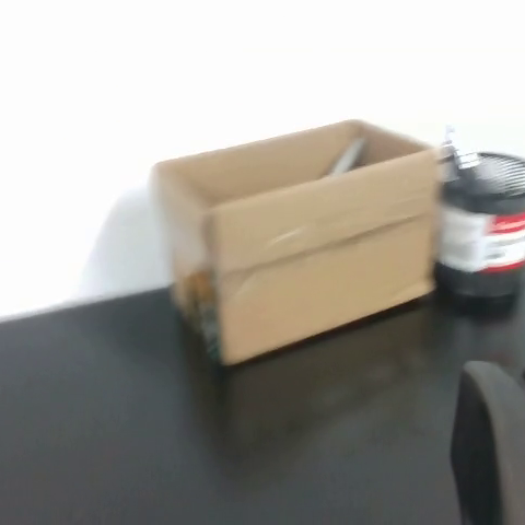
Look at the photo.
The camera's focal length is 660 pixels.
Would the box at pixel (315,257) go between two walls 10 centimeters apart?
No
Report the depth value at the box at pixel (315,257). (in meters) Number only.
0.489
